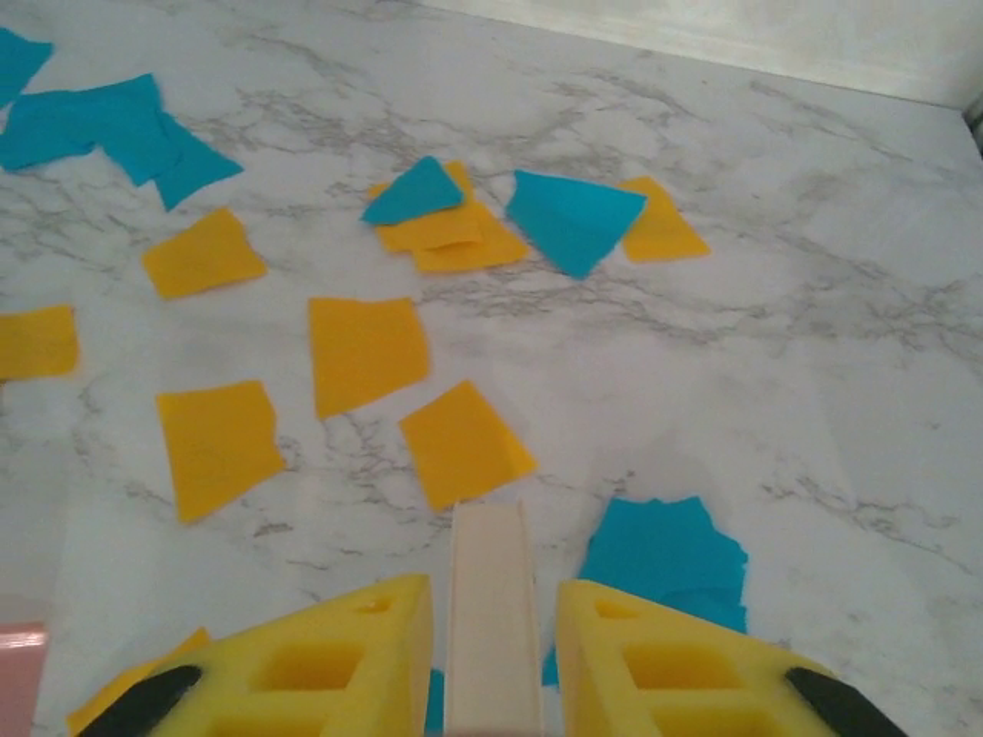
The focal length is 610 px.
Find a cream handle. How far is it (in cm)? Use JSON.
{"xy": [492, 601], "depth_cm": 9.0}
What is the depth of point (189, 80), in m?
0.372
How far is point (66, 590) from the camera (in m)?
0.224
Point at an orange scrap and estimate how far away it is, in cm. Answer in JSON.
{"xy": [464, 442], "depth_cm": 27.5}
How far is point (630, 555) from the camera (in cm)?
25.6
